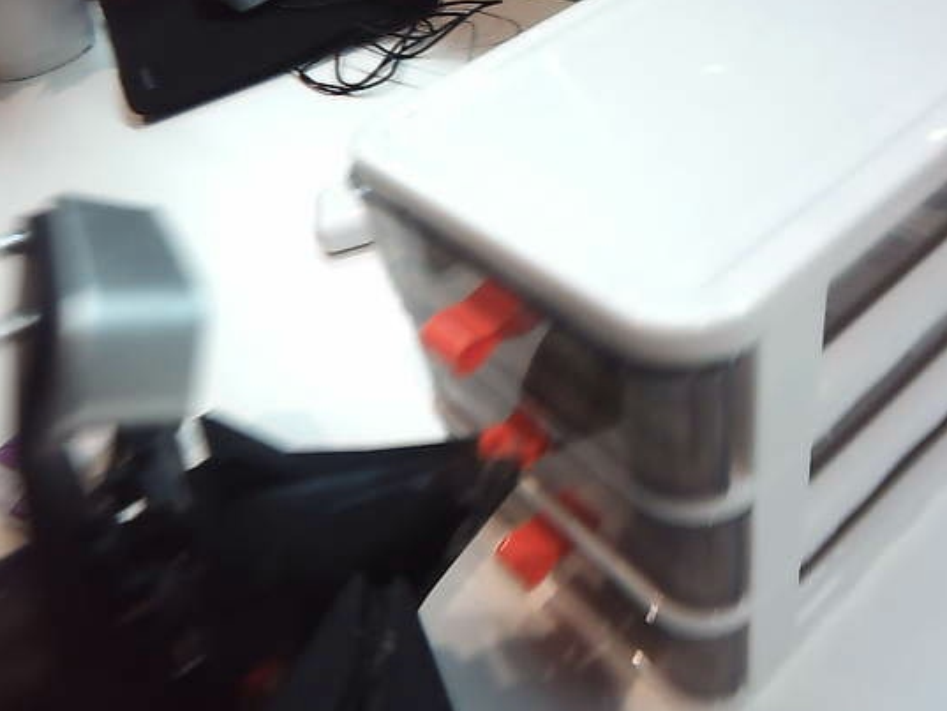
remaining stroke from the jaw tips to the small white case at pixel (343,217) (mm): 359
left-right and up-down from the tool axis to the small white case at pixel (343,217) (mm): left by 65, then down by 122
